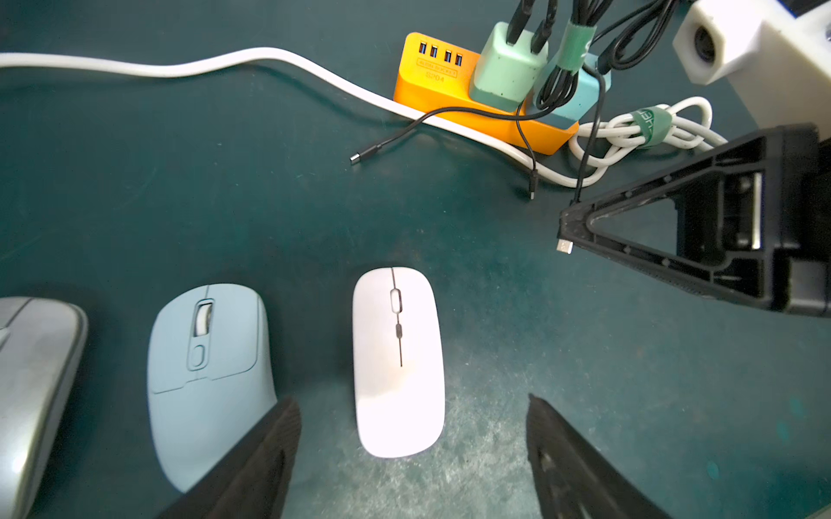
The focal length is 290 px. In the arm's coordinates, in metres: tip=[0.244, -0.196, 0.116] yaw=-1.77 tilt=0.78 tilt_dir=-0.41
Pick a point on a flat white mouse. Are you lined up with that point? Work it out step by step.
Flat white mouse: pixel (398, 359)
Where the gripper would land if it went straight down: (382, 384)
Offset right in the picture ≈ 0.010 m
Offset up in the picture ≈ 0.012 m
Picture right, in the arm's axes = (cos(yaw), sin(yaw)) = (cos(-1.77), sin(-1.77)) = (-0.198, -0.980)
Picture up, in the arm's axes = (-sin(yaw), cos(yaw)) = (0.980, -0.198)
Move = offset right · picture right + offset up · picture up = 0.010 · (-0.198, -0.980) + 0.012 · (0.980, -0.198) = (0.010, -0.012) m
Goal = tip + move = (0.244, -0.196) + (0.010, -0.012) = (0.254, -0.208) m
Distance to move = √(0.010² + (-0.012)²) = 0.016 m
Lined up (within 0.02 m)? 0.016 < 0.02, so yes
